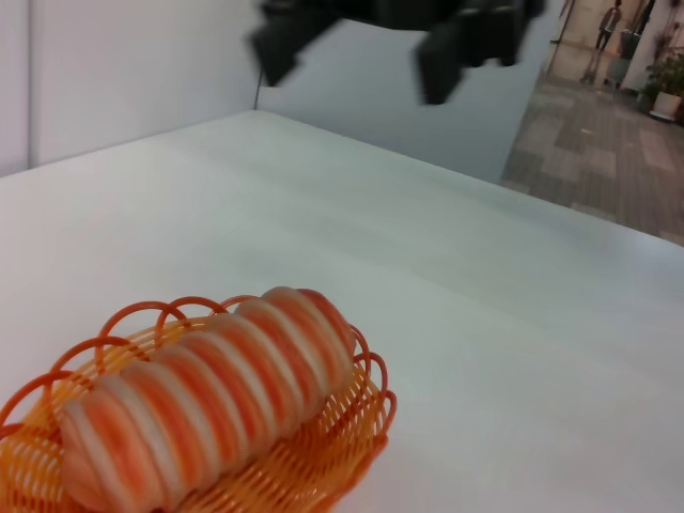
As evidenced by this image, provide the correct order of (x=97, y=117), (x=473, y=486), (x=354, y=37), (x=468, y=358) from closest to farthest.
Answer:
(x=473, y=486), (x=468, y=358), (x=97, y=117), (x=354, y=37)

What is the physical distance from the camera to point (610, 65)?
4.80m

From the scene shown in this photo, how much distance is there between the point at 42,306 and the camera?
0.37m

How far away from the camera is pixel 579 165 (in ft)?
10.78

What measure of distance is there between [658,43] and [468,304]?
5.02m

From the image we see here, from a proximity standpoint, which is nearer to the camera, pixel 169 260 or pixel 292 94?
pixel 169 260

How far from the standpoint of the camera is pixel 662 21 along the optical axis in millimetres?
4654

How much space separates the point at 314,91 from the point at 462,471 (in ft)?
2.07

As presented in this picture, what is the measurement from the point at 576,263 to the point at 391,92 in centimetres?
34.8

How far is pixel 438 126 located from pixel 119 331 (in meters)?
0.58

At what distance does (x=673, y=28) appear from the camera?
4.64 metres

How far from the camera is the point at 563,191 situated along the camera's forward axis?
9.198ft

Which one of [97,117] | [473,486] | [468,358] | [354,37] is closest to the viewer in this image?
[473,486]

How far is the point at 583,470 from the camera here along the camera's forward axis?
1.128 ft

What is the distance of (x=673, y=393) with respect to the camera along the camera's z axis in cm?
43.5

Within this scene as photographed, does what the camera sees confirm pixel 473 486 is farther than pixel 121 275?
No

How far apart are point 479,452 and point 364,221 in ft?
0.96

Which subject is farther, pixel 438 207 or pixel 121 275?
pixel 438 207

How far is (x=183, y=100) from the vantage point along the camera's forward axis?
0.70 meters

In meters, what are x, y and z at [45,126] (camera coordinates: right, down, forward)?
(-0.234, -0.108, 0.533)

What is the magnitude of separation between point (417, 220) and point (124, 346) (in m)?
0.38

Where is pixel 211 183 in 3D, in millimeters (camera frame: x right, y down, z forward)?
(-113, -71, 597)

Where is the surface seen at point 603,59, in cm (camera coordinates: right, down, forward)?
(195.7, -146.8, 479.9)
